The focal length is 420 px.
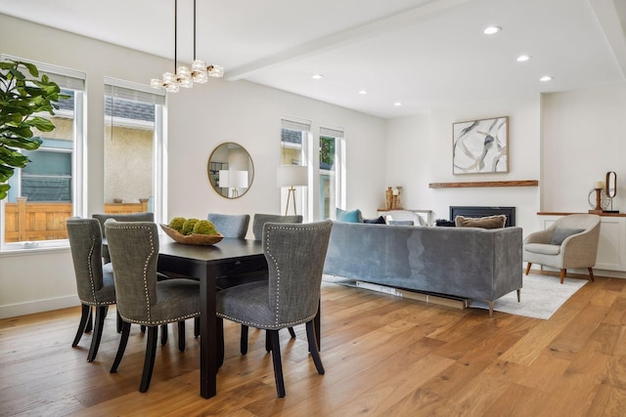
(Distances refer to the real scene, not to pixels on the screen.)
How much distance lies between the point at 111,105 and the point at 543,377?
443cm

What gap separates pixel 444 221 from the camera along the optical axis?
4277 millimetres

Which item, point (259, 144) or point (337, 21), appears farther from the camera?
point (259, 144)

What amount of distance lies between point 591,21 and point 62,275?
17.7 ft

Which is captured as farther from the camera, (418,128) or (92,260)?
(418,128)

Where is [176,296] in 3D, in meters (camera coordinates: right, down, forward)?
(-0.76, 0.49, 2.31)

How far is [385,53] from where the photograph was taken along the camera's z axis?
4465 mm

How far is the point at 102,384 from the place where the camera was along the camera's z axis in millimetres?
2283

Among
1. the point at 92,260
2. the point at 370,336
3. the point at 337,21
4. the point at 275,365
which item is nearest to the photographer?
the point at 275,365

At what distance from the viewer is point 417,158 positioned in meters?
7.68

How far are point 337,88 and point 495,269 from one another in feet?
11.3

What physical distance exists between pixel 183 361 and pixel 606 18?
4234 mm

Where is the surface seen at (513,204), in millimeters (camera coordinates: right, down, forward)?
(3106, -61, 6445)

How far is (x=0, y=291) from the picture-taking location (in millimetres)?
3588

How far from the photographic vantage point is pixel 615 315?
12.1 ft

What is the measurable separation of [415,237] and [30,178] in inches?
144

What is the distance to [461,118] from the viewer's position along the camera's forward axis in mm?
6949

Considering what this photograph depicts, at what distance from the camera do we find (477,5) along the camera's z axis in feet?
11.0

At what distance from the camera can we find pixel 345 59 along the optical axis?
4.67 metres

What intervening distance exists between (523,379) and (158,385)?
6.73 ft

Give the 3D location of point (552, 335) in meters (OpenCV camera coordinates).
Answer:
(1.82, 0.97, 3.16)

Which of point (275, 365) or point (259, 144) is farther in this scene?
point (259, 144)

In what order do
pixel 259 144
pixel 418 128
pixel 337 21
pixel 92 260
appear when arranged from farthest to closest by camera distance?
pixel 418 128
pixel 259 144
pixel 337 21
pixel 92 260
